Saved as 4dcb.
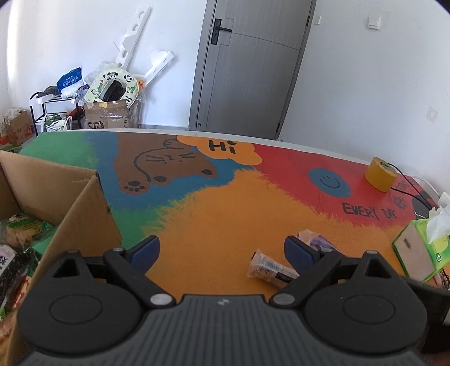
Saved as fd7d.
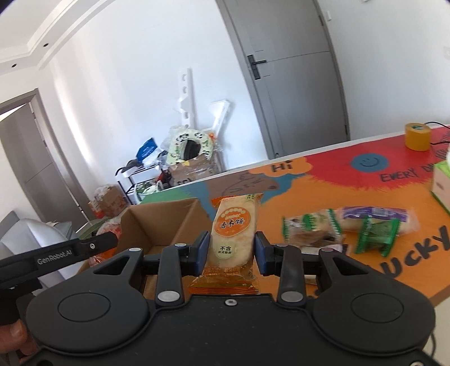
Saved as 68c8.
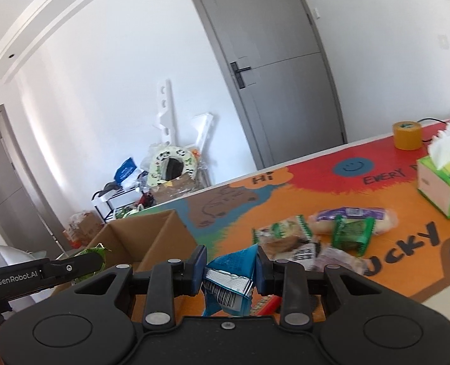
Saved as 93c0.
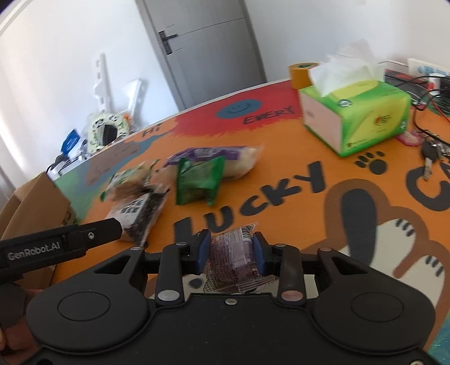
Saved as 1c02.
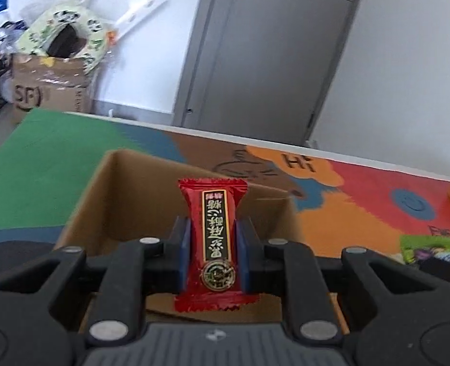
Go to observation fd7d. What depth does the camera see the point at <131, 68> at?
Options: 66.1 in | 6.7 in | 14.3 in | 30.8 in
66.1 in
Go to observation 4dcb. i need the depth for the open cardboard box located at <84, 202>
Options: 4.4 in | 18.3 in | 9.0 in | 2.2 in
4.4 in
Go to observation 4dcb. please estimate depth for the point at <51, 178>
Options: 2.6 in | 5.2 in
5.2 in
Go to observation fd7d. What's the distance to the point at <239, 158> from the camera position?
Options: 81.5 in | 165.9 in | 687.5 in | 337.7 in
81.5 in
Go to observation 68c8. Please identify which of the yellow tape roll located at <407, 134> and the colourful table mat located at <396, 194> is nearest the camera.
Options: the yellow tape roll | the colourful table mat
the colourful table mat
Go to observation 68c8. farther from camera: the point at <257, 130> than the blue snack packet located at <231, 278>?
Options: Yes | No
Yes
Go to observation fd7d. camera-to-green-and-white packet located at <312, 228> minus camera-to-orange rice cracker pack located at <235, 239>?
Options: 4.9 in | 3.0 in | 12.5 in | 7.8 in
4.9 in
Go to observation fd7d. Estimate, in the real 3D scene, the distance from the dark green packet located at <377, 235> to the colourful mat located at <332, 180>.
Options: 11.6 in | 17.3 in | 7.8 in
7.8 in
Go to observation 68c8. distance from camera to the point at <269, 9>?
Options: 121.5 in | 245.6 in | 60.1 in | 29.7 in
60.1 in
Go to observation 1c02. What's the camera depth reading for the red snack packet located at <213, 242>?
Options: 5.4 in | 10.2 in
5.4 in
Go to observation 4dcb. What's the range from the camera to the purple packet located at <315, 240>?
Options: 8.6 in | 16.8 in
8.6 in
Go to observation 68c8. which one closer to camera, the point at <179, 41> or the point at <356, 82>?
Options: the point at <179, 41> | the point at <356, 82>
the point at <356, 82>
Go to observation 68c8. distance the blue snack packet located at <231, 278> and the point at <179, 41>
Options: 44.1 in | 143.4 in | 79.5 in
79.5 in
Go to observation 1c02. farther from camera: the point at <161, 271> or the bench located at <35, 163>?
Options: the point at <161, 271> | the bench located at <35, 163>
the bench located at <35, 163>
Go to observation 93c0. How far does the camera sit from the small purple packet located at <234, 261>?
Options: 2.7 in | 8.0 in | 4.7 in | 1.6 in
4.7 in
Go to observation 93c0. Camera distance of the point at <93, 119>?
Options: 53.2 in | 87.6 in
53.2 in
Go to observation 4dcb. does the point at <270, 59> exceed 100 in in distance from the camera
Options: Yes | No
No
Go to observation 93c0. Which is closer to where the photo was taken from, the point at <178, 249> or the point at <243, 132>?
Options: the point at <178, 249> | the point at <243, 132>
the point at <178, 249>
